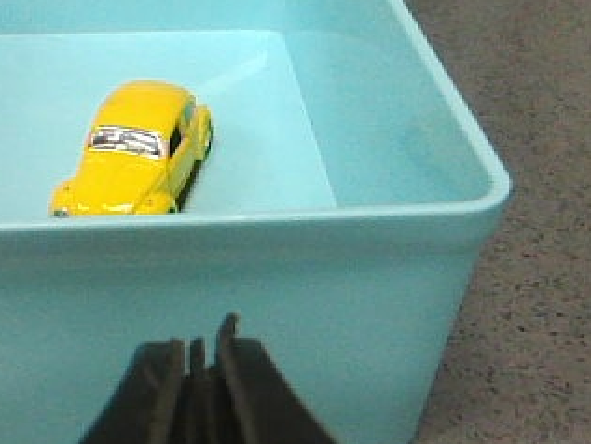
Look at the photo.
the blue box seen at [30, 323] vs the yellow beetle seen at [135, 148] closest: the blue box
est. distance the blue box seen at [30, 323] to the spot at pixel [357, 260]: 0.082 m
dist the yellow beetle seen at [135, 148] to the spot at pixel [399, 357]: 0.148 m
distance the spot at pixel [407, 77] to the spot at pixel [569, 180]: 0.152 m
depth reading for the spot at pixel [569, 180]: 0.418 m
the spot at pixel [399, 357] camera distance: 0.252 m
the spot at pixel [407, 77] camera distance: 0.294 m
